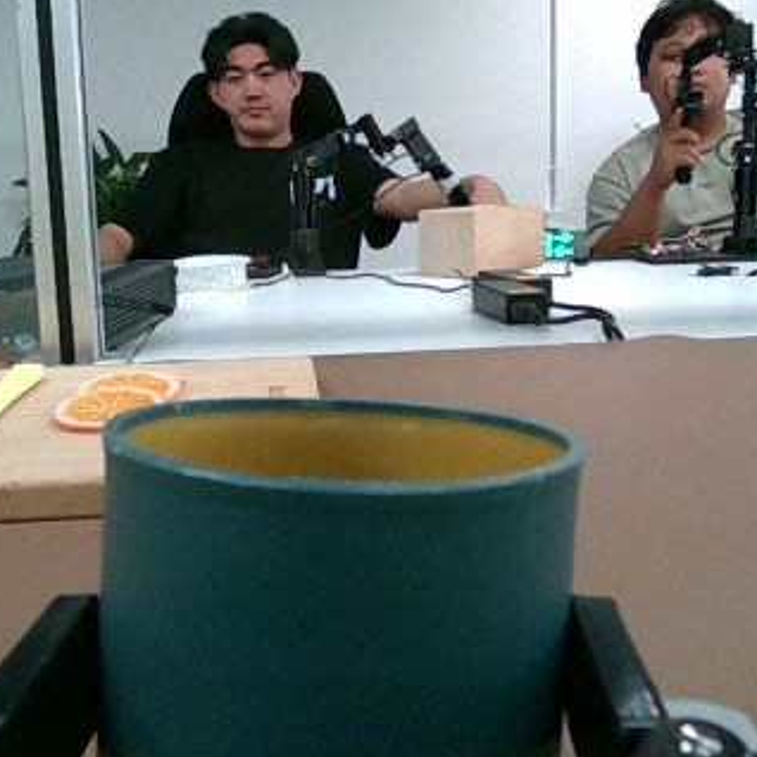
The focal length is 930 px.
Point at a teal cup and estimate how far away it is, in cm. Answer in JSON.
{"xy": [339, 577], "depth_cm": 11.2}
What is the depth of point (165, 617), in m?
0.12
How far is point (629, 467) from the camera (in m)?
0.43
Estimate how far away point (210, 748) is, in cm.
11.5
